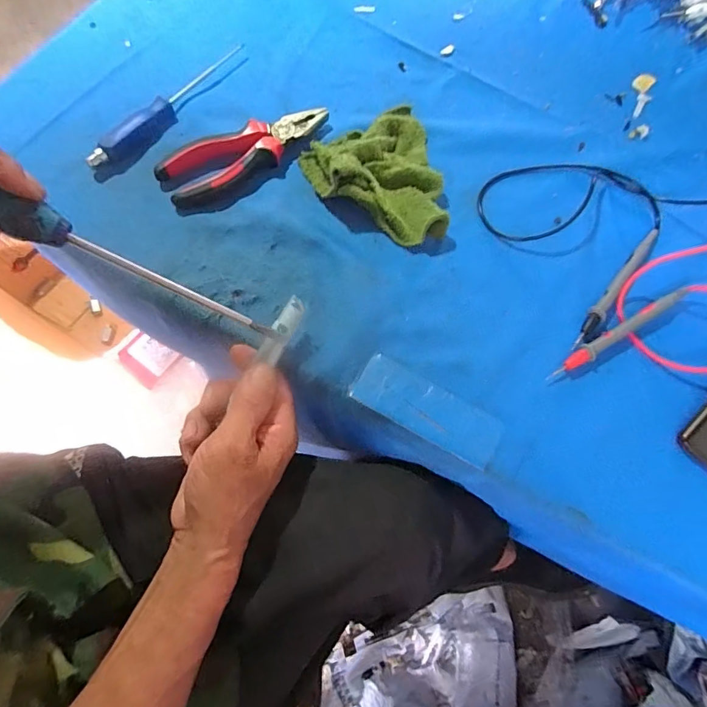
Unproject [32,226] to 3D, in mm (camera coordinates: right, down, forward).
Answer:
(-180, -71, 255)

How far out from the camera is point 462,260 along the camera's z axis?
15.45 inches

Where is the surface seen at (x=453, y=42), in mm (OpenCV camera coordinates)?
(105, -327, 479)

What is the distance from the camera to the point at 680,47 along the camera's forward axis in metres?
0.49

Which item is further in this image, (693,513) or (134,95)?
(134,95)

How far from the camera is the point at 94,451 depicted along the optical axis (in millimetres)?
393

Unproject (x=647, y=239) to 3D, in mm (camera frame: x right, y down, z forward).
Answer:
(259, -101, 402)

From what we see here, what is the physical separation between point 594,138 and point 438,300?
0.24 meters

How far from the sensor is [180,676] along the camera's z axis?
10.51 inches

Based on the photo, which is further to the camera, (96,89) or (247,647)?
(96,89)

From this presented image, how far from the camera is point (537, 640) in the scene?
83.1 cm

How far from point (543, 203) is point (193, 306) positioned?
319 millimetres

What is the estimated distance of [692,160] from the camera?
1.441ft

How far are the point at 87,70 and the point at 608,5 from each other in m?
0.56

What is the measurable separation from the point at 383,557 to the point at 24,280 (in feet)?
3.38

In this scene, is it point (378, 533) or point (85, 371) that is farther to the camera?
point (85, 371)

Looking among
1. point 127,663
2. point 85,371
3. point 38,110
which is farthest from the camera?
point 85,371

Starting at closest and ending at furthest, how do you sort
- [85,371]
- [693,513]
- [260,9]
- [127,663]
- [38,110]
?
[127,663] < [693,513] < [38,110] < [260,9] < [85,371]

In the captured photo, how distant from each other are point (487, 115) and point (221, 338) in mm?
333

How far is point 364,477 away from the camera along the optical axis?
0.34m

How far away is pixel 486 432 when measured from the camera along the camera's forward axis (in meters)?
0.34

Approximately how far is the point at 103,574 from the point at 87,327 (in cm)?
84.6

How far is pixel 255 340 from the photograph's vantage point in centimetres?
35.7
